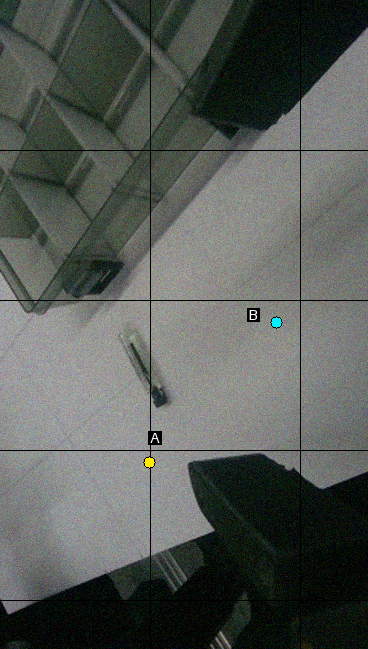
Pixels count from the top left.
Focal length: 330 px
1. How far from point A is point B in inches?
5.3
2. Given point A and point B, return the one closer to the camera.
point B
